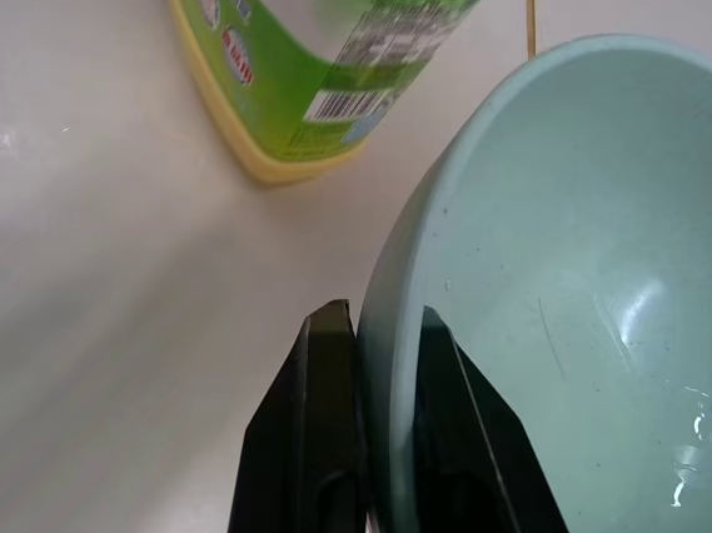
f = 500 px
<question>What is the distance between the camera and the surface at column 175, row 203?</question>
<answer>21.4 cm.</answer>
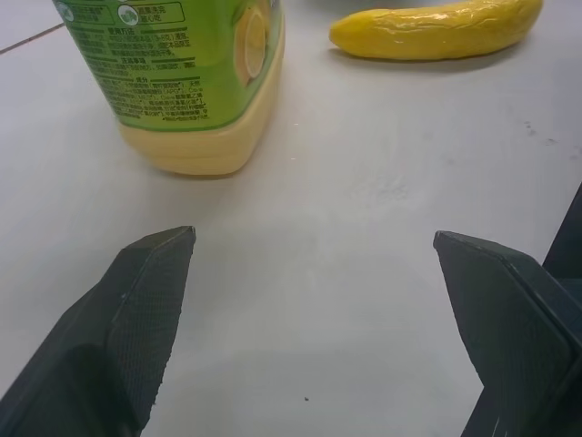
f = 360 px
<question>What is the distance between the camera and the surface at column 97, row 29?</question>
<answer>11.8 cm.</answer>
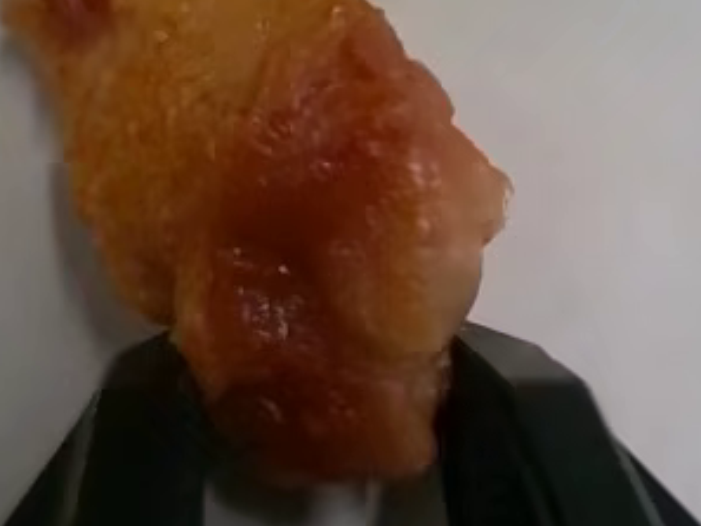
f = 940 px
<question>What is the distance between the camera and the surface at column 60, row 168?</question>
<answer>10.7 cm.</answer>
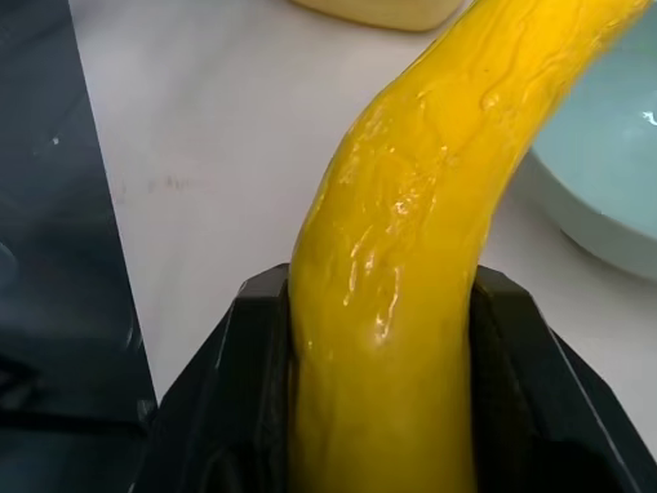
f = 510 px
<question>What is the distance between the camera and the surface at column 633, row 463?</question>
<answer>5.7 cm.</answer>
